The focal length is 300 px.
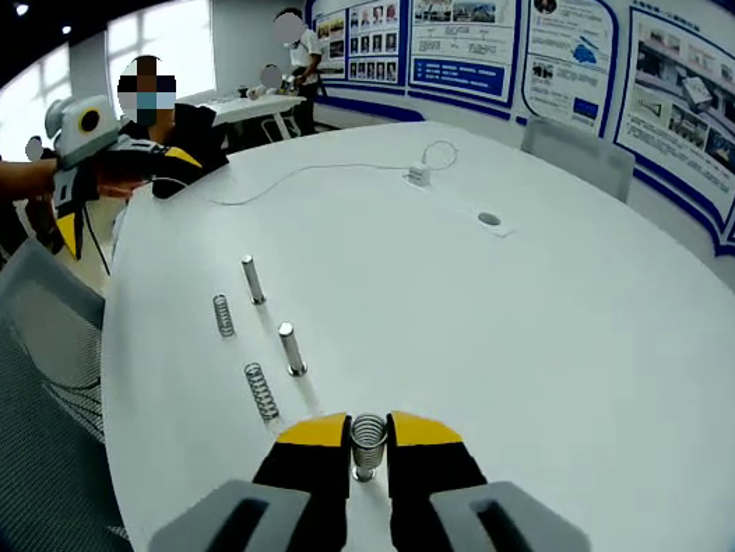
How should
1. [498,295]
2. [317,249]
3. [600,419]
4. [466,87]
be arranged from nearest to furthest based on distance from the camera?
[600,419], [498,295], [317,249], [466,87]

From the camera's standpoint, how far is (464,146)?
833 millimetres

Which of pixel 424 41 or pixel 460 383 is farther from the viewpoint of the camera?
pixel 424 41

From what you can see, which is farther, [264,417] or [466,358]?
[466,358]

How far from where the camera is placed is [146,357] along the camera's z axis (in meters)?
0.241

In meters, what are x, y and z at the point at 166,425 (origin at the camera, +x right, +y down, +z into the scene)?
(-0.176, 0.131, 0.190)

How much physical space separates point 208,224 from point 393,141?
598mm

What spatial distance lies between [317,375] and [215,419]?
0.327ft

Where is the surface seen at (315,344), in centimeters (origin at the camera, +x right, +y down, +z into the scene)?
(-4.9, 6.4, 26.9)

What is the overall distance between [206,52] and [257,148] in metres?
4.046

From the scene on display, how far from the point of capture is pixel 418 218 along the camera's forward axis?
0.452 m

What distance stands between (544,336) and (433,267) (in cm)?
15.7

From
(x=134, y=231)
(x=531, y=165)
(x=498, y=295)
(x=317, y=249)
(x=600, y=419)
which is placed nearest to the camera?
(x=600, y=419)

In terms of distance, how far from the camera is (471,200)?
0.515m

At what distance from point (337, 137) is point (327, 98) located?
3.704m

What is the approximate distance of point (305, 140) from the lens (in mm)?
831

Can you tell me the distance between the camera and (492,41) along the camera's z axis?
1.569m

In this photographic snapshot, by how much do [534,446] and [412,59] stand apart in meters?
3.104

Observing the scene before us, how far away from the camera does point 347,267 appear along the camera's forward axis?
35.7cm

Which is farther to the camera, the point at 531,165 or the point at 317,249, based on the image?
the point at 531,165

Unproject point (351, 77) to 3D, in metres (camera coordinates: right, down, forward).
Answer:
(-0.213, -2.533, 3.148)

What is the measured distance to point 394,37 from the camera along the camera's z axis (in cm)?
229.6

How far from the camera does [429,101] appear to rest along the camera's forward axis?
7.906 ft
